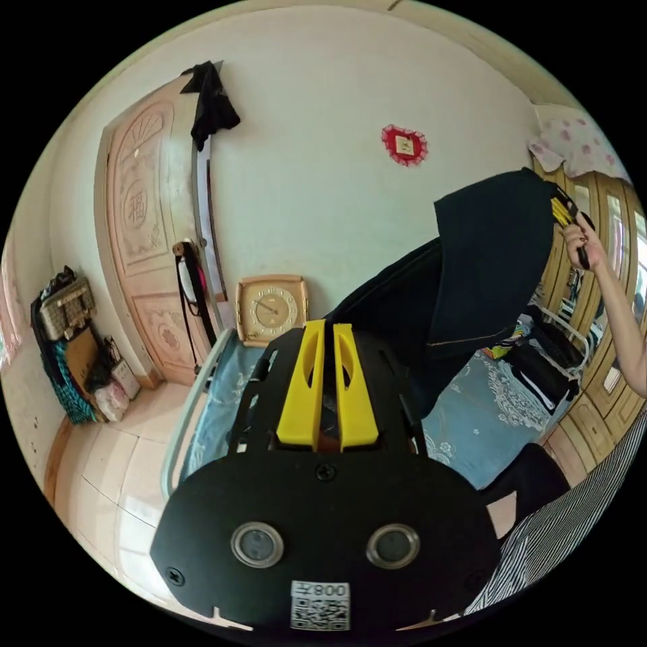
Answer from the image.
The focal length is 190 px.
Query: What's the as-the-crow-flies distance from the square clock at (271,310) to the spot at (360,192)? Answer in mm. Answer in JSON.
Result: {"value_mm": 914}
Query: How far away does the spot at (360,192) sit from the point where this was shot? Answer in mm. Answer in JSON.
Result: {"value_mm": 911}
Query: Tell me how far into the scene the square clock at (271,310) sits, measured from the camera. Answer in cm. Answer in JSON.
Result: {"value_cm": 121.4}
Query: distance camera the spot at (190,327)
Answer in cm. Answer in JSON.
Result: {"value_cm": 122.0}
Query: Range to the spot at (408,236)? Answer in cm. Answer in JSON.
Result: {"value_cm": 111.5}
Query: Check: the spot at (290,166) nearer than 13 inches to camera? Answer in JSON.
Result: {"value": false}
